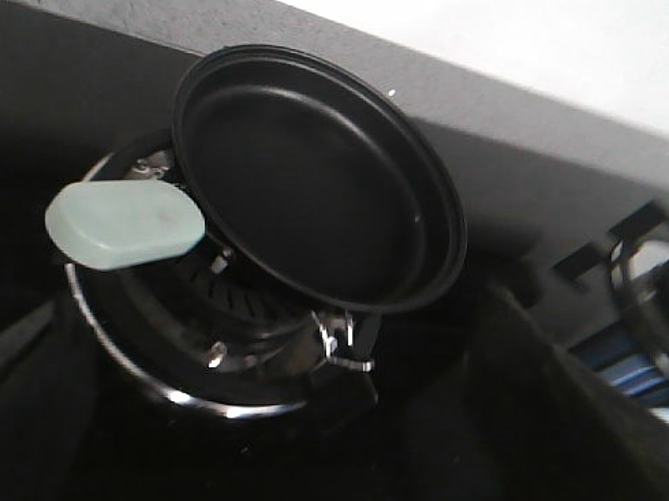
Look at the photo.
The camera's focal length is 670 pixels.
Operator: If I drew a straight line from the black pan at (x=318, y=198) to the spot at (x=120, y=190), how long would it be?
Robot: Around 13.8 centimeters
Operator: What's the depth to the black pan at (x=318, y=198)?
Robot: Around 35.7 centimeters
Operator: Depth of the spot at (x=17, y=481) from the viewer?
Robot: Around 8.5 centimeters
Operator: is the spot at (x=620, y=496) closer than 10 centimeters to the camera
Return a boolean.
Robot: True
Operator: How far back from the lens is the spot at (x=183, y=156)?
Robot: Around 29.0 centimeters
Operator: Is the camera more than 130 centimeters away from the spot at (x=666, y=118)? Return a boolean.
Robot: False
Operator: What distance is the spot at (x=120, y=190) from the camera at?
Robot: Around 23.7 centimeters
